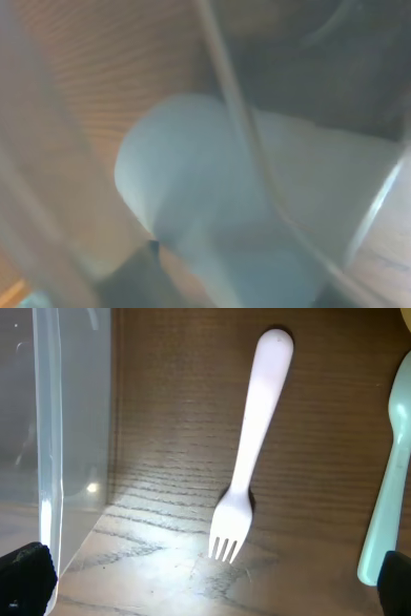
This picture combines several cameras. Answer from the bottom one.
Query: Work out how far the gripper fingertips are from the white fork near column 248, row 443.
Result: 13.2 centimetres from the fingertips.
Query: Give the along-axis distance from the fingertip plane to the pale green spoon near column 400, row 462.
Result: Close to 12.1 centimetres.
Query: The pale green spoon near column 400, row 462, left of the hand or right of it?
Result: Confirmed: right.
